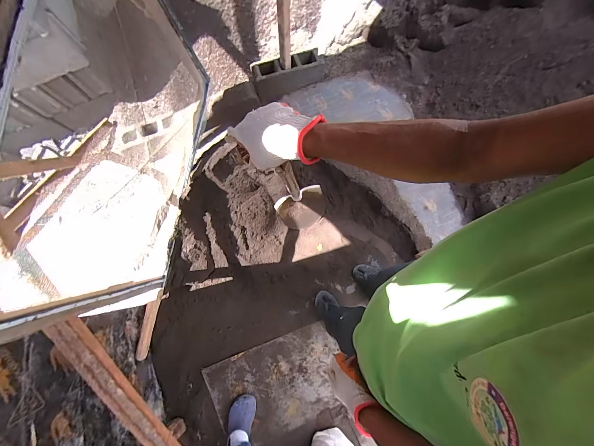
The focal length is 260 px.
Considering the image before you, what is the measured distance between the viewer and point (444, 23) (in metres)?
1.364

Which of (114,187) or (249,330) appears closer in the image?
(249,330)

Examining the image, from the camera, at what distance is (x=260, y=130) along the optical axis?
1.214 ft

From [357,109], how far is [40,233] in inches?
76.76

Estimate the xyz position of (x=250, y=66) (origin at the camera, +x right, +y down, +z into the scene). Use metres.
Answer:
(-0.257, -0.876, 1.454)

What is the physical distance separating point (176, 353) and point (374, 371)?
1.103 m

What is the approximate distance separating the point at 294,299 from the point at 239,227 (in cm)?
45.0

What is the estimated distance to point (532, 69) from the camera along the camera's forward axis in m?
1.213

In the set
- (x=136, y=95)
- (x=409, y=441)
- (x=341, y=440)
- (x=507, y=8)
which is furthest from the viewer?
(x=136, y=95)

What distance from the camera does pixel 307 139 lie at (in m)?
0.344

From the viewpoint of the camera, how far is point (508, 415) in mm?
179

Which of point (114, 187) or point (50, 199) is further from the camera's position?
point (50, 199)

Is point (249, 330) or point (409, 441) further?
point (249, 330)

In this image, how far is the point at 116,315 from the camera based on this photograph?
1056 mm

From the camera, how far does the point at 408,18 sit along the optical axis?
1381 millimetres

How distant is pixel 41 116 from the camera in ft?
4.719

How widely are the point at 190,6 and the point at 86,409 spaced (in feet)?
5.999

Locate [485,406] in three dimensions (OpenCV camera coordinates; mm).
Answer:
(145, 142, 201)

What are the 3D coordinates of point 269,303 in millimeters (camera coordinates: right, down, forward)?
(-136, 401, 1296)

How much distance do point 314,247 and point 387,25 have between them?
1.278 metres

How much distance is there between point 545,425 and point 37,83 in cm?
199.5

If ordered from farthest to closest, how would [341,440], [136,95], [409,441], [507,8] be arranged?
1. [136,95]
2. [507,8]
3. [341,440]
4. [409,441]

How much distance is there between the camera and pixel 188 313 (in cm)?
126.4
